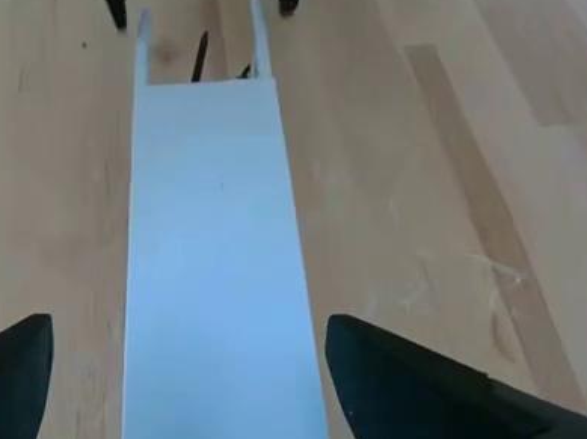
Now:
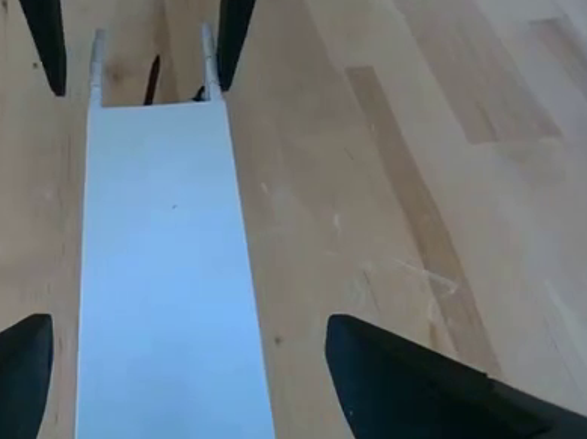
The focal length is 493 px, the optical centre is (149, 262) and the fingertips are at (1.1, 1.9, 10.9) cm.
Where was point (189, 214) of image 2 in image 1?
[236, 199]
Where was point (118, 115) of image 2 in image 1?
[165, 93]
